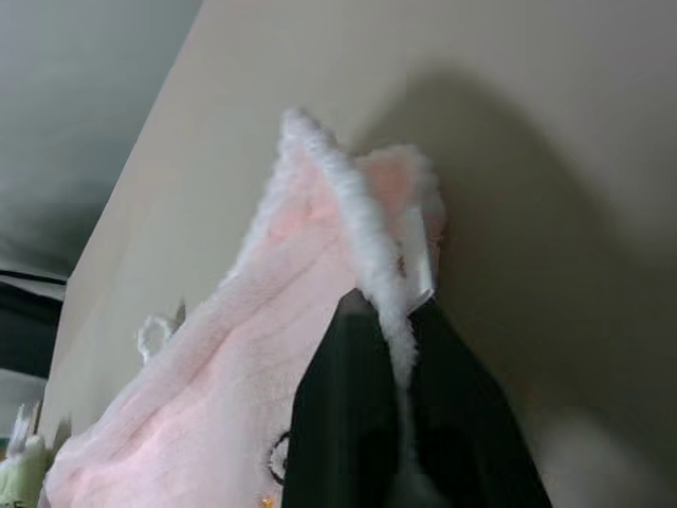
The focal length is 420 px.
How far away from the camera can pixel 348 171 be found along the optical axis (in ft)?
0.30

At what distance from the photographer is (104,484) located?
218 mm

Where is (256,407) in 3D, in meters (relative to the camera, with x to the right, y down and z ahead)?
(-0.022, 0.045, 0.121)

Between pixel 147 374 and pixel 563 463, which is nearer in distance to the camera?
pixel 563 463

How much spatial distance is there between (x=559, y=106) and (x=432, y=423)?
80 mm

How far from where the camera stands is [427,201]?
9.7 cm

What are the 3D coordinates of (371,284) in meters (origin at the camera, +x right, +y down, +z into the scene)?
(0.007, 0.005, 0.075)

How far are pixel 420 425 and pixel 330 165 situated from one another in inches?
2.39

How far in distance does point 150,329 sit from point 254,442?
0.575 feet

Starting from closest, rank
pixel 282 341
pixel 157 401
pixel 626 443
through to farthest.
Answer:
pixel 626 443 → pixel 282 341 → pixel 157 401

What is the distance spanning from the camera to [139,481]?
7.44 inches

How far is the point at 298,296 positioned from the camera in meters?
0.13

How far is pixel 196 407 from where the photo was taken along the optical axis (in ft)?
0.52

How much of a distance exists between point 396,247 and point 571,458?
0.177 ft

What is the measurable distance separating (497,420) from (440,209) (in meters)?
0.06

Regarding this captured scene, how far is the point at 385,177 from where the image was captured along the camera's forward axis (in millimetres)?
103

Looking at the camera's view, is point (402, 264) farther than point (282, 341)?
No

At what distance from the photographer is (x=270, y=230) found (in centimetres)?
13.7

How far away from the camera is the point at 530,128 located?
0.10 metres

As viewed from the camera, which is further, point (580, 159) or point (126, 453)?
point (126, 453)

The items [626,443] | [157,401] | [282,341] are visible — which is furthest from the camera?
[157,401]

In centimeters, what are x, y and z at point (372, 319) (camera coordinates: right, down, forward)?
(0.7, 1.1, 7.1)

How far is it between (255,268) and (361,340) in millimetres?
74
